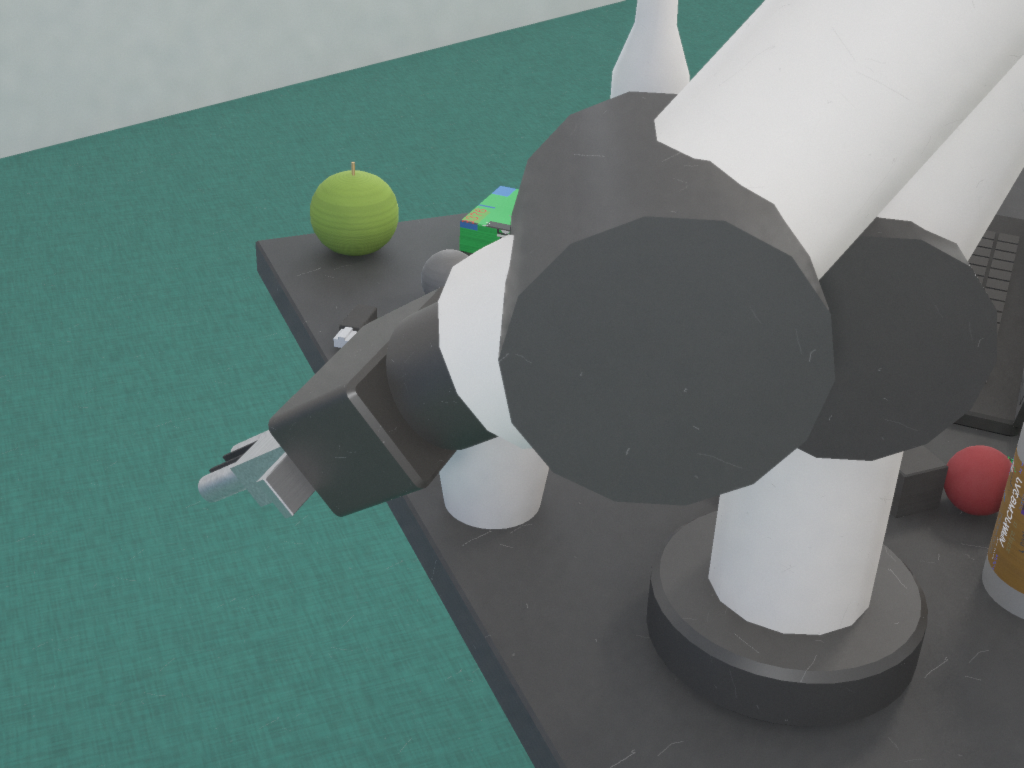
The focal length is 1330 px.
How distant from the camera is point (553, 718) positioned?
2.066 ft

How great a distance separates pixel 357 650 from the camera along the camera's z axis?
195.3 centimetres

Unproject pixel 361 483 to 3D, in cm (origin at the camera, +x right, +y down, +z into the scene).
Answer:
(-6.0, 4.0, 53.5)

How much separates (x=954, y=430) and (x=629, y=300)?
527 millimetres

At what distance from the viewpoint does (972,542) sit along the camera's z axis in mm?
760

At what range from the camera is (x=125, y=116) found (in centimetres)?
375.3

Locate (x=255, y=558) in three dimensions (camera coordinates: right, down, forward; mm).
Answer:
(-410, 279, 2128)

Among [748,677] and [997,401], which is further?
[997,401]

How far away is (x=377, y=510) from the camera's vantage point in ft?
7.381

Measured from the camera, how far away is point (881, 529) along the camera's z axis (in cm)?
62.4

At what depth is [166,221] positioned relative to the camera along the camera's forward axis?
10.578 feet

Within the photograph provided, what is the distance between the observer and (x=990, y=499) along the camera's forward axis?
0.760 metres

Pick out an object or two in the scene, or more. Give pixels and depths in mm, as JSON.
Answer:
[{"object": "plug", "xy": [354, 323], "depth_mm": 933}]

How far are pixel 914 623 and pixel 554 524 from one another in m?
0.209

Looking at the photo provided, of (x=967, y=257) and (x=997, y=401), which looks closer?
(x=967, y=257)

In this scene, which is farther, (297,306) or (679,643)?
(297,306)

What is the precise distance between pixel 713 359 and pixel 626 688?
0.929 ft

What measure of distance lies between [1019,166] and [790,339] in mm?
180
